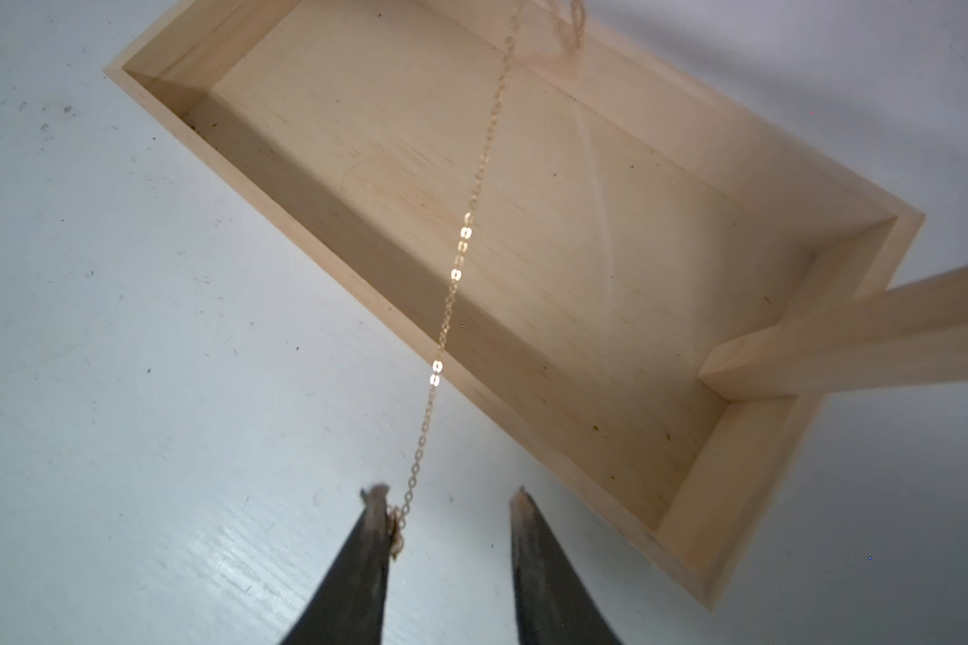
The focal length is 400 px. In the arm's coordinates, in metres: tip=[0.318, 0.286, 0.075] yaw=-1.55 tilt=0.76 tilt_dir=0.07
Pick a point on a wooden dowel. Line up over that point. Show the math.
Wooden dowel: at (907, 352)
Going straight down, the gripper lands at: (453, 476)
Offset right in the picture ≈ 0.105 m
Offset up in the picture ≈ 0.035 m
Picture right, in the arm's axes = (cos(yaw), sin(yaw)) = (cos(-1.55), sin(-1.55)) = (0.021, -1.000)
Picture up, in the arm's axes = (-sin(yaw), cos(yaw)) = (1.000, 0.021)
Move = offset right · picture right + offset up · picture up = 0.105 · (0.021, -1.000) + 0.035 · (1.000, 0.021) = (0.037, -0.104) m
Target = tip + move = (0.318, 0.286) + (0.037, -0.104) = (0.355, 0.182) m
Distance to move = √(0.037² + (-0.104)²) = 0.110 m
Lined up already (within 0.02 m)? 0.110 ≥ 0.02, so no
